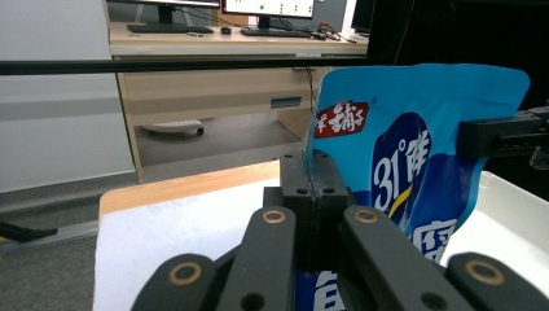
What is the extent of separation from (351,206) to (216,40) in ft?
4.818

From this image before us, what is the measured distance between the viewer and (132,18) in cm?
182.6

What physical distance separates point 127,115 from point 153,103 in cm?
13.8

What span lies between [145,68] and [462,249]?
3.515 ft

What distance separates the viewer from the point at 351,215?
0.237 ft

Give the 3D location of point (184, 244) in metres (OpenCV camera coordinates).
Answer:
(-0.136, 0.133, 0.422)

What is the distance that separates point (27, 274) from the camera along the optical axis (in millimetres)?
1023

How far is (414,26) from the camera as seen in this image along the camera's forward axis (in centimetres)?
144.0

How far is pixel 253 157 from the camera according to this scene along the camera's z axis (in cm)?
187.0

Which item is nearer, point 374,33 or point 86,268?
point 86,268

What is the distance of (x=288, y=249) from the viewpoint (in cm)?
6.0

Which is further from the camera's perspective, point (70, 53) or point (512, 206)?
point (70, 53)

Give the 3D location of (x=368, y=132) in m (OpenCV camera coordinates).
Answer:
(0.051, -0.012, 0.153)

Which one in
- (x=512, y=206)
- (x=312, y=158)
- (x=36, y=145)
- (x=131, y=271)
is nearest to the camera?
(x=312, y=158)

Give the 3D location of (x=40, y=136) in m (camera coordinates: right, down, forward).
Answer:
(-1.032, -0.083, 1.227)

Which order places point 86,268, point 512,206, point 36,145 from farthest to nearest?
point 36,145 → point 86,268 → point 512,206

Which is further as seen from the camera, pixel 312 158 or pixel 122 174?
pixel 122 174

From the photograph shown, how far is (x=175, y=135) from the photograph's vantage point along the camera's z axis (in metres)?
2.044

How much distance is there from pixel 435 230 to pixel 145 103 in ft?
4.796

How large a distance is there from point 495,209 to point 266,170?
0.456 metres

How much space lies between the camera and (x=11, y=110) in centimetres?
114.0

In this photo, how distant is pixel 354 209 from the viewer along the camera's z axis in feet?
0.246

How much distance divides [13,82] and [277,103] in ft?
4.028
